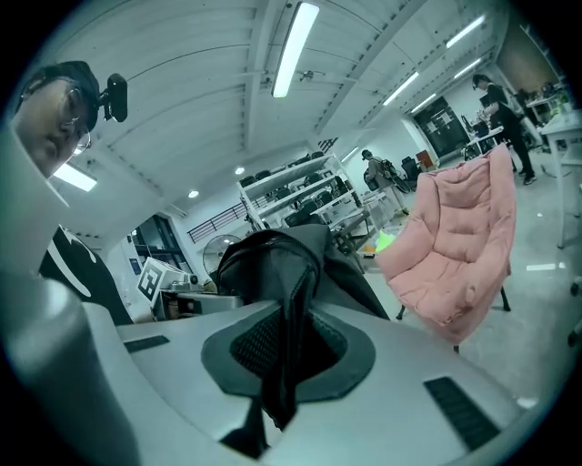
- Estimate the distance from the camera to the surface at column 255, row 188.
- 2.19 m
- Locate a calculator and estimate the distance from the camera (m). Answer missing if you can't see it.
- missing
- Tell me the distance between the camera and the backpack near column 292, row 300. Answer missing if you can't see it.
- 0.09 m
